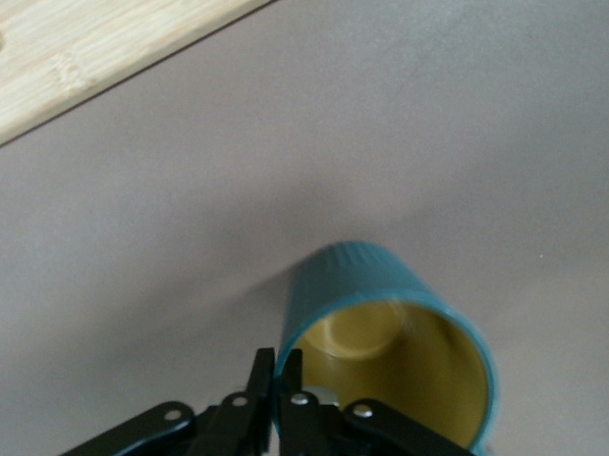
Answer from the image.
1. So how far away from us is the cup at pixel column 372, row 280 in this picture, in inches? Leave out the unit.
6.2
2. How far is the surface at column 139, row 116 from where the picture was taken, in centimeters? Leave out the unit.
20.3
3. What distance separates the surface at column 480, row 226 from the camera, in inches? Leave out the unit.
8.4
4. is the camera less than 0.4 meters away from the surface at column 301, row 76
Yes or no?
yes
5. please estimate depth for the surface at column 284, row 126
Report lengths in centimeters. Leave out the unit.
20.3
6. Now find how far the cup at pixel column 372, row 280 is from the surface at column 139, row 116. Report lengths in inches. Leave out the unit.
5.9
